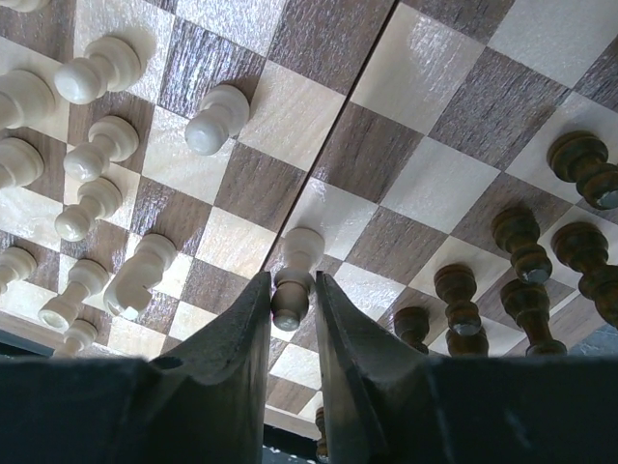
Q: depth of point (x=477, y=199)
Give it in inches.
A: Point (x=477, y=199) sits 5.9 inches from the camera.
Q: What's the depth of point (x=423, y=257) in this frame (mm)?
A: Point (x=423, y=257) has a depth from the camera of 168 millimetres.
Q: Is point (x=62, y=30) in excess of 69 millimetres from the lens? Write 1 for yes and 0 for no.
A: 1
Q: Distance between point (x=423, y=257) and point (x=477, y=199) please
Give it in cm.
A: Point (x=477, y=199) lies at a distance from point (x=423, y=257) of about 3.2 centimetres.
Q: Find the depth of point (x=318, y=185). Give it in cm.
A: Point (x=318, y=185) is at a depth of 15.3 centimetres.
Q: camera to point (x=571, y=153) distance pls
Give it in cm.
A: Relative to the camera, point (x=571, y=153) sits at a depth of 12.8 centimetres.
